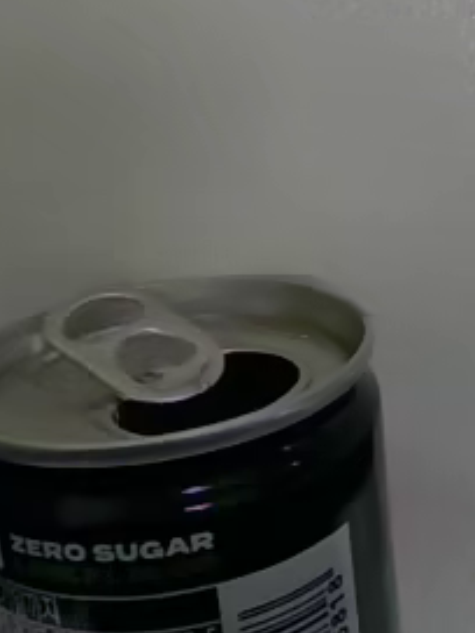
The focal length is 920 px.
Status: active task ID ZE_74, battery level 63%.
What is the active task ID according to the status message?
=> ZE_74.
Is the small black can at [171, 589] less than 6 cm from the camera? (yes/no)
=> no
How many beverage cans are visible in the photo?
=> One can.
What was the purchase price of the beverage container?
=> The purchase price cannot be determined from the photo.
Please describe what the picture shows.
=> The picture shows the upper part of an opened dark can with a silver lid and pull tab, bearing the words "ZERO SUGAR" and part of a barcode, against a plain greyish background.
